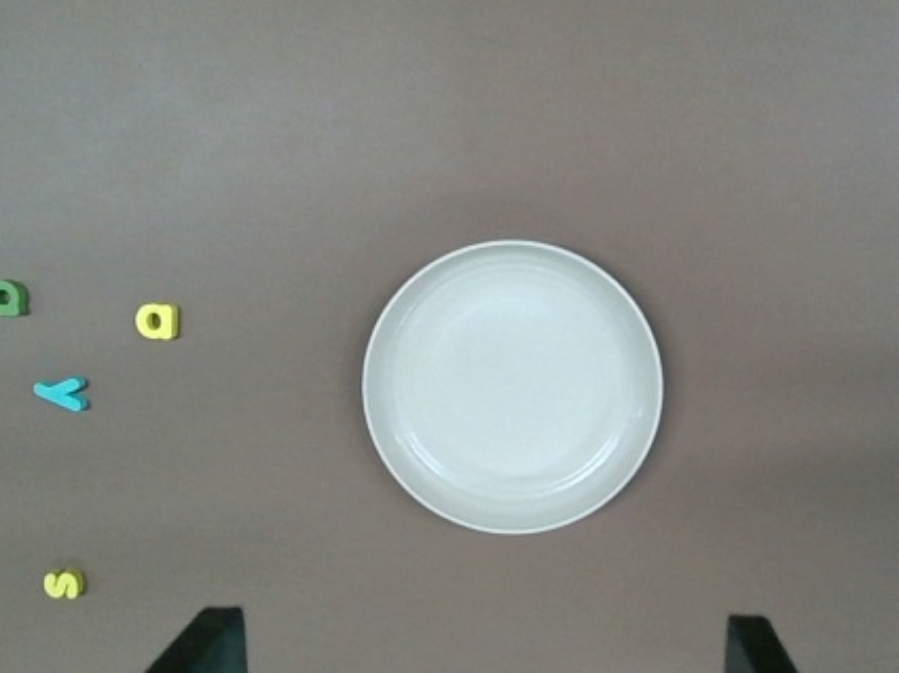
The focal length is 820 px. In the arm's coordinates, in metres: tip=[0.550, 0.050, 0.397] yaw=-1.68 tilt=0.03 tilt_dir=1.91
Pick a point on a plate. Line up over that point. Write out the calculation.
Plate: at (510, 367)
Going straight down, the gripper lands at: (542, 345)
Offset right in the picture ≈ -0.021 m
Offset up in the picture ≈ -0.015 m
Picture right, in the arm's axes = (cos(yaw), sin(yaw)) = (cos(-1.68), sin(-1.68)) = (-0.109, -0.994)
Picture up, in the arm's axes = (-sin(yaw), cos(yaw)) = (0.994, -0.109)
Move = offset right * picture right + offset up * picture up = -0.021 * (-0.109, -0.994) + (-0.015) * (0.994, -0.109) = (-0.013, 0.023) m
Target = tip + move = (0.550, 0.050) + (-0.013, 0.023) = (0.537, 0.073) m
Length of the move = sqrt((-0.013)^2 + 0.023^2) = 0.026 m
Lined up before the move (within 0.02 m)? 0.026 >= 0.02, so no
